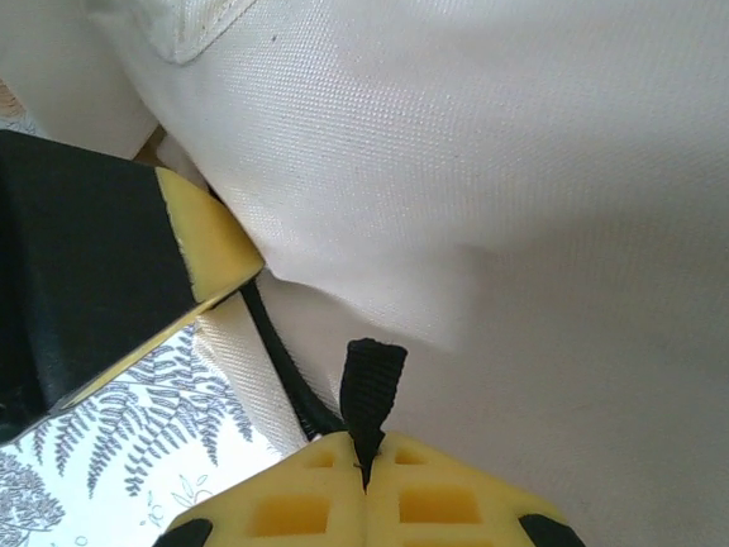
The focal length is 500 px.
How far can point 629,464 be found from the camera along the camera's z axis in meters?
0.135

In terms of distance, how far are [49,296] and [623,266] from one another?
0.134m

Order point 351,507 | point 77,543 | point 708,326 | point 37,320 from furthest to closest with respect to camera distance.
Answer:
point 77,543 > point 708,326 > point 37,320 > point 351,507

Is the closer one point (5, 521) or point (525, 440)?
point (525, 440)

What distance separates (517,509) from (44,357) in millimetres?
82

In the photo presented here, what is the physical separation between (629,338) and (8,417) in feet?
0.469

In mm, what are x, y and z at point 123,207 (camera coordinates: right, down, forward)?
(-54, -15, 109)

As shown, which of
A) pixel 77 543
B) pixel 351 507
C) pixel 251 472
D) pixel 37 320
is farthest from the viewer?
pixel 77 543

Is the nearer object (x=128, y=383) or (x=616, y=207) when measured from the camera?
(x=616, y=207)

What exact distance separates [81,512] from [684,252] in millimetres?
253

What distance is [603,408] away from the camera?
13.7 cm

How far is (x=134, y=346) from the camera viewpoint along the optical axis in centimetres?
9.6

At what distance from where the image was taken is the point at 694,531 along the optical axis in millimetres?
130

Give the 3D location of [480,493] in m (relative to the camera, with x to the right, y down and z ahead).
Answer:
(0.016, 0.031, 0.069)

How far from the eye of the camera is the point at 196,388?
0.199 meters

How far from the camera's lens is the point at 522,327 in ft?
0.477

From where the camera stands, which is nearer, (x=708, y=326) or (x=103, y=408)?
(x=708, y=326)

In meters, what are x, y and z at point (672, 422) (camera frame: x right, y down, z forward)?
(0.081, 0.039, 0.130)

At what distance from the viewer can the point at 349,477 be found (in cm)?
7.4

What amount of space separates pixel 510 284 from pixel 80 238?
0.111 meters

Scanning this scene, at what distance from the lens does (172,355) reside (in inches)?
7.92

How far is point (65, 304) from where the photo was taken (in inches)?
3.45

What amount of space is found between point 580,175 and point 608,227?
1.6 centimetres
